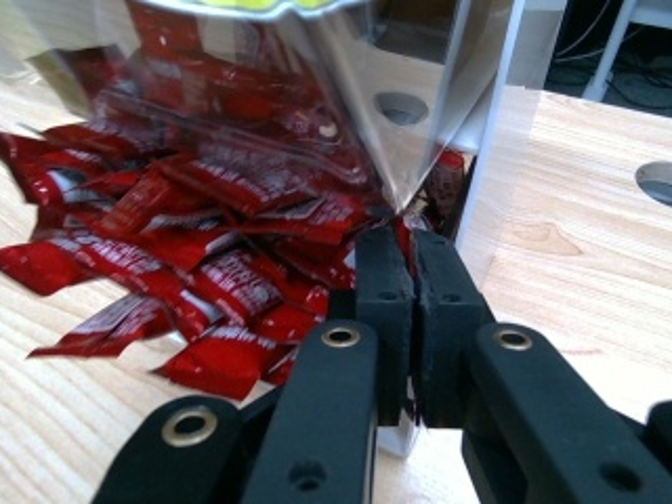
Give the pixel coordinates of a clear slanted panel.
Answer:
(265, 95)

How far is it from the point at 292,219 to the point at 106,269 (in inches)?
2.54

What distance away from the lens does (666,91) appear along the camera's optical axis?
5.136 ft

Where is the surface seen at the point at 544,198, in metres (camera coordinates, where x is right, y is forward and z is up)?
(0.133, 0.281, 0.034)

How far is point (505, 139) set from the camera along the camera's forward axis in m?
0.129

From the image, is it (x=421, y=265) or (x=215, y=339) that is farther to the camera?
(x=215, y=339)

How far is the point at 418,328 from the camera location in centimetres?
8.4

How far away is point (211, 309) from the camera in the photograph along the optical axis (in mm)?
126

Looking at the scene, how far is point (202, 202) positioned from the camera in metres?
0.115

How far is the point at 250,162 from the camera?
98 mm

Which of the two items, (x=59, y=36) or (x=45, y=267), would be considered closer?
(x=59, y=36)

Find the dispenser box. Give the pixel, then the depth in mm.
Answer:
(490, 127), 103 mm

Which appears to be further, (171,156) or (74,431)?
(74,431)

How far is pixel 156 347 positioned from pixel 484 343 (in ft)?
0.642

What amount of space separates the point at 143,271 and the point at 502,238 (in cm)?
19.9

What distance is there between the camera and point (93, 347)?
115 millimetres

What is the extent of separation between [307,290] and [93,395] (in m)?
0.147

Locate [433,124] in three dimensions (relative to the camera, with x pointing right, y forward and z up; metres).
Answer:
(0.021, 0.096, 0.027)

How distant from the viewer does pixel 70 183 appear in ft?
0.455
